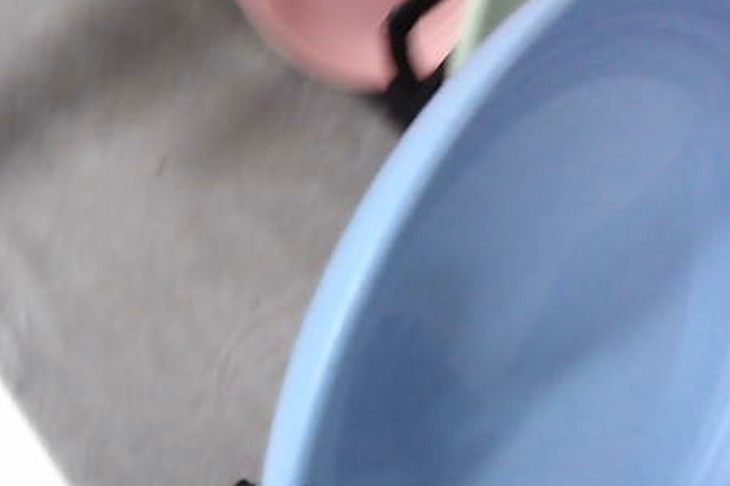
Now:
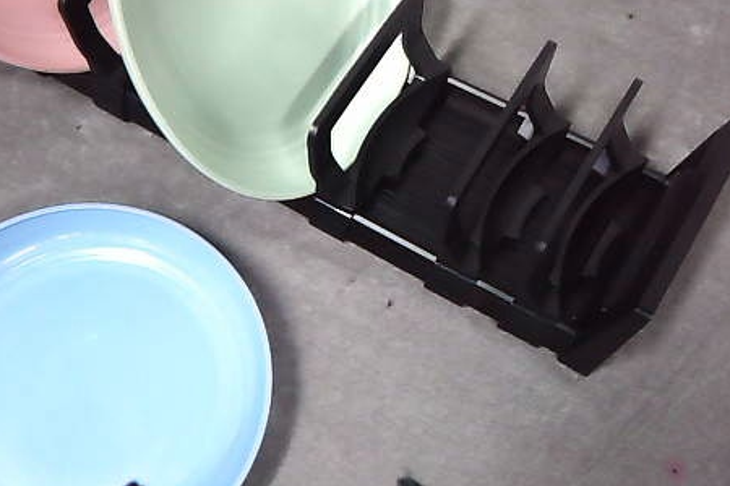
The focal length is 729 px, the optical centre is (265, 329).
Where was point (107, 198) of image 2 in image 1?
hidden
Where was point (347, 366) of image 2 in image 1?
hidden
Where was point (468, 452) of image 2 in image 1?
out of view
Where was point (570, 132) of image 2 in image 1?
out of view
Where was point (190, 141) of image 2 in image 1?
hidden
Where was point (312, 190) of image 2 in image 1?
hidden
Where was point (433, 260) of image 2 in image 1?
hidden
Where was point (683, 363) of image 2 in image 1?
out of view
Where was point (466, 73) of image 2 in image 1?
out of view
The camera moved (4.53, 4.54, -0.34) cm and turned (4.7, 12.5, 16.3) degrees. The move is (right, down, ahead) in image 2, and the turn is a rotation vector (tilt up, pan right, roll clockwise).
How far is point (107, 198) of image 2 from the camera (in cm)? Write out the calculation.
In image 1: hidden, so can't triangulate
Depth by eye ≈ 42.7 cm
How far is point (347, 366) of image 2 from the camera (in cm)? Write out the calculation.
In image 1: hidden, so can't triangulate
Depth by eye ≈ 38.4 cm
